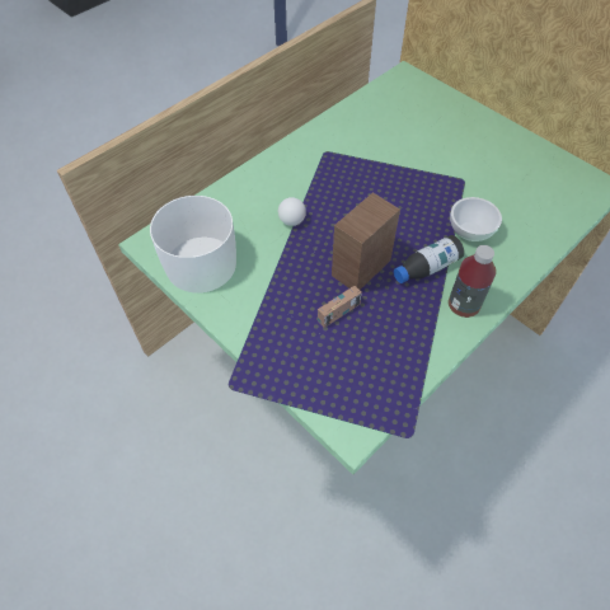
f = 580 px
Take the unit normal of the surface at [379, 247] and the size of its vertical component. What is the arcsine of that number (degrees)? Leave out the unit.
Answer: 0
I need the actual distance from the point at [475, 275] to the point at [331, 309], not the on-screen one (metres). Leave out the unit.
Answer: 0.25
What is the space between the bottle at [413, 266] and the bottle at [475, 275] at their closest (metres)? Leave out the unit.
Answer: 0.05
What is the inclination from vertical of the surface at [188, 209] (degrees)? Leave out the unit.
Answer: 1
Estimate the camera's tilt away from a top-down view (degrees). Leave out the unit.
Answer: 34
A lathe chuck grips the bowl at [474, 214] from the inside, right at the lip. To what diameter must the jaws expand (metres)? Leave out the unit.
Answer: 0.09
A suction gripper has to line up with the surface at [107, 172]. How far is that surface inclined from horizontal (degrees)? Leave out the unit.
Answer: 90
